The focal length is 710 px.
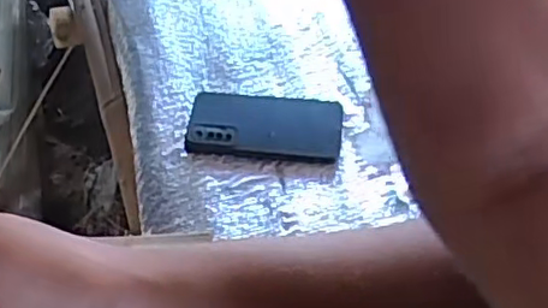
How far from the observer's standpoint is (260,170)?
72.5 cm

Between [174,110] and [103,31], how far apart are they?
0.640 feet

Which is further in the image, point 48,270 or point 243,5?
point 243,5

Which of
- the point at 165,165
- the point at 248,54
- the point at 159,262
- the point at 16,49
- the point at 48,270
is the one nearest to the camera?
the point at 48,270

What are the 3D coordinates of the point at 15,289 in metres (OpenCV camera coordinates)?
(-0.101, 0.053, 0.269)

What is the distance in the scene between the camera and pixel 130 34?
2.798ft

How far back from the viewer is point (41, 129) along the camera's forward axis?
4.526 feet

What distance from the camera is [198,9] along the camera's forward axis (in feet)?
2.838

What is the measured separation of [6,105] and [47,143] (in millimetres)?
117

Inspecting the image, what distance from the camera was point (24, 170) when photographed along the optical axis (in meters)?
1.281

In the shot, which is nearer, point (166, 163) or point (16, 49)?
point (166, 163)

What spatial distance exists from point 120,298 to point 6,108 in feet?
3.892

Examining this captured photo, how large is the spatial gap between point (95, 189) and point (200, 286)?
108.9 cm

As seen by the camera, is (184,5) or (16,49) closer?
(184,5)

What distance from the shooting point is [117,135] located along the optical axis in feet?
2.550

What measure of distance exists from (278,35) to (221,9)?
3.22 inches

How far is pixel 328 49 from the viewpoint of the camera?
0.829 meters

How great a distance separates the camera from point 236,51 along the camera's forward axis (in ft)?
2.702

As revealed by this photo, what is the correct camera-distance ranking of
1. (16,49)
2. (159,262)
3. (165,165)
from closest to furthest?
(159,262) → (165,165) → (16,49)

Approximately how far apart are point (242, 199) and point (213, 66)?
184mm

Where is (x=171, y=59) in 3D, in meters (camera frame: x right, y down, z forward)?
(-0.120, -0.109, 0.814)

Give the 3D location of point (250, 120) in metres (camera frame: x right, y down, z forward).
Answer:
(-0.026, -0.035, 0.758)

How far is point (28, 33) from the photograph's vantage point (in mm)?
1638
